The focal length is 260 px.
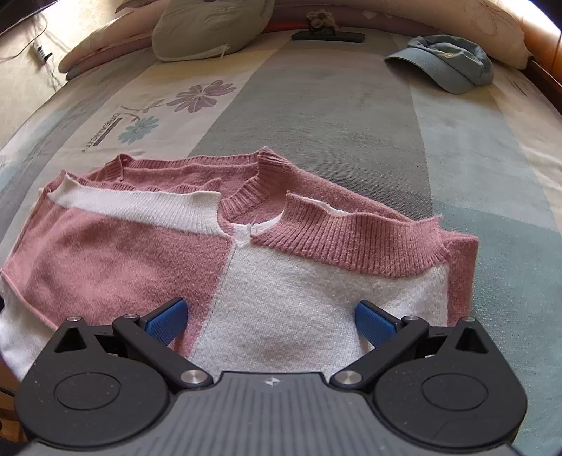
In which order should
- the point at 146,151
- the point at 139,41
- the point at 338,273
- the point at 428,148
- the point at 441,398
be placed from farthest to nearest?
the point at 139,41 > the point at 146,151 > the point at 428,148 > the point at 338,273 > the point at 441,398

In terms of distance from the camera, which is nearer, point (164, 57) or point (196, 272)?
point (196, 272)

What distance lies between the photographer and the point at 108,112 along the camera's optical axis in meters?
0.389

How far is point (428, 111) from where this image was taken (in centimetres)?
25.7

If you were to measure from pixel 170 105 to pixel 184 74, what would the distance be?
140 mm

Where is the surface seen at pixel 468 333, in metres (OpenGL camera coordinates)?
(0.071, -0.033, -0.071)

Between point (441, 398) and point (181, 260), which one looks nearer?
point (441, 398)

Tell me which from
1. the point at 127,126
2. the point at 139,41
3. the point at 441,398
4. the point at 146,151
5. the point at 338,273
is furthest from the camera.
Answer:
the point at 139,41

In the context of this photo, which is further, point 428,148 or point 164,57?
point 164,57

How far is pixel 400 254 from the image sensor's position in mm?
149

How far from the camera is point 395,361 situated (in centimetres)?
6.3

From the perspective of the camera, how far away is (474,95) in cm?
27.9

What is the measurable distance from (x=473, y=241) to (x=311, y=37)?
1.759 feet

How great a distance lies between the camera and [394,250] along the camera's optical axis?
0.500 ft

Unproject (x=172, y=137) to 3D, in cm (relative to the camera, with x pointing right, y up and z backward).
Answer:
(-12.3, 12.9, -28.9)

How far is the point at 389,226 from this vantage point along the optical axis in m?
0.158

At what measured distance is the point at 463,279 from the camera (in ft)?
0.412

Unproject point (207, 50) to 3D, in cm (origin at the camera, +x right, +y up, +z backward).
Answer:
(-13.7, 40.5, -43.2)

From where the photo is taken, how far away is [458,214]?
174mm

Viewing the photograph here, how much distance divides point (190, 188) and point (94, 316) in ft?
0.427

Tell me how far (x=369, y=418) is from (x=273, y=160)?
0.191 meters

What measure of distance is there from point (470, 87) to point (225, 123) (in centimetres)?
41.4

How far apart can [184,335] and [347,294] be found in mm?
98
